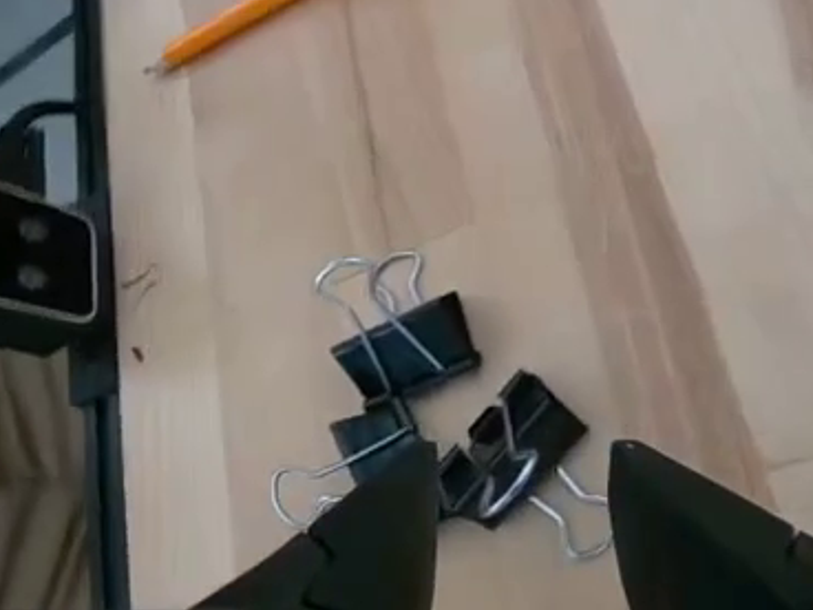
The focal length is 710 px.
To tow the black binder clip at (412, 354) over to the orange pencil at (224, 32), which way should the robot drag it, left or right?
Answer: left
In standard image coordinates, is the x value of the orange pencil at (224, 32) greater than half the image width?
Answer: no
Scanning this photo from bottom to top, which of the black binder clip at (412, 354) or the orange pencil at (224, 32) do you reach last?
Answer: the orange pencil
